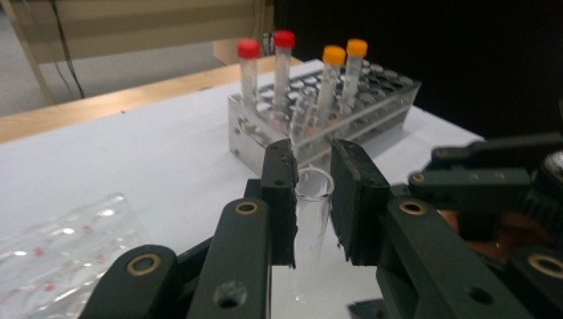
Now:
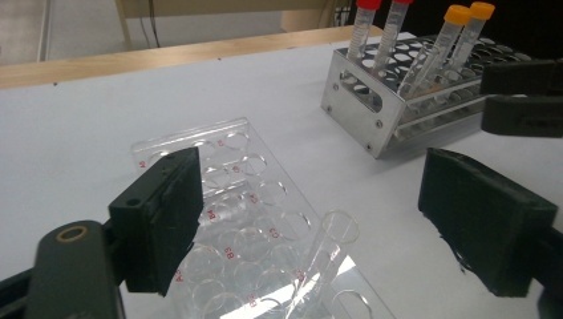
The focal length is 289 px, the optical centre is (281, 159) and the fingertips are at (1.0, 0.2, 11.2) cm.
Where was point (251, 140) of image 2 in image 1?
[124, 217]
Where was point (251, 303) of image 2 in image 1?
out of view
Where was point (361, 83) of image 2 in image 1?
[257, 126]
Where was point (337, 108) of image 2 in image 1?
[243, 151]
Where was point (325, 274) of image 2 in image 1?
out of view
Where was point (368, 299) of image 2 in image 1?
out of view
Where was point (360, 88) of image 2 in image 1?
[259, 131]
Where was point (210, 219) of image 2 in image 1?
out of view
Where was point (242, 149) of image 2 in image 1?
[111, 232]
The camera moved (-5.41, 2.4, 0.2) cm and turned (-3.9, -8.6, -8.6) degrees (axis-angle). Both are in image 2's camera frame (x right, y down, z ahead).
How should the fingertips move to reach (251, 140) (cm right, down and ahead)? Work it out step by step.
Same point in image 1: (124, 217)
Lens distortion: small
Without the rotation = (124, 217) rotated by (3.9, 8.6, 8.6) degrees = (172, 175)
Shift in x = 172 - 251 = -79 px
Pixels from centre = 172 - 281 = -109 px
Depth = (focal length × move right - pixels from centre × move ahead) / shift = (289 × (-5.41) - (-109) × 0.2) / (-79) = (-1563.49 - (-21.8)) / (-79) = -1541.69 / (-79) = 19.5 cm
Right of the camera = (x - centre x) × depth / focal length = (251 - 281) × 19.5 / 289 = -2.0 cm
Down from the camera = (y - centre y) × depth / focal length = (140 - 159) × 19.5 / 289 = -1.3 cm
Offset = (right, down, depth) - fingertips = (-2.0, -1.3, 19.5) - (1.0, 0.2, 11.2) = (-3.0, -1.5, 8.3) cm
Between the fingers? no
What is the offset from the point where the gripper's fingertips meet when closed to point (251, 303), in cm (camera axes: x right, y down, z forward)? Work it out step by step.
Same point in image 1: out of view, so can't triangulate
Depth by eye ≈ 12.3 cm
Right of the camera = (x - centre x) × depth / focal length = (251 - 281) × 12.3 / 289 = -1.3 cm
Down from the camera = (y - centre y) × depth / focal length = (303 - 159) × 12.3 / 289 = 6.1 cm
Offset = (right, down, depth) - fingertips = (-1.3, 6.1, 12.3) - (1.0, 0.2, 11.2) = (-2.3, 5.9, 1.1) cm
Between the fingers? no
